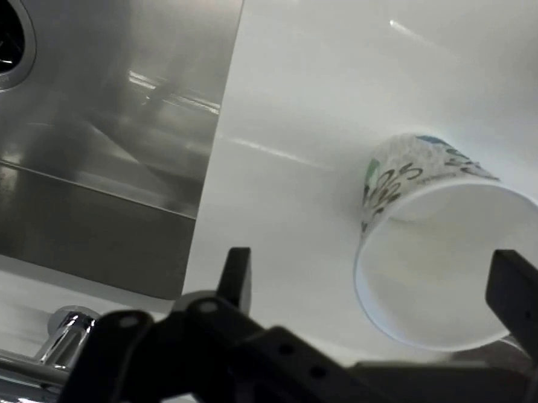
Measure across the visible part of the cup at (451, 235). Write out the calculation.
Physical size ≈ 8.9 cm
Edges: (387, 334), (492, 174)
Apparent size = √((492 - 387)² + (334 - 174)²) = 191 px
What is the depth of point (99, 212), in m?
0.481
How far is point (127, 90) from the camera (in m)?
0.461
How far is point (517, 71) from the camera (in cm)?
25.8
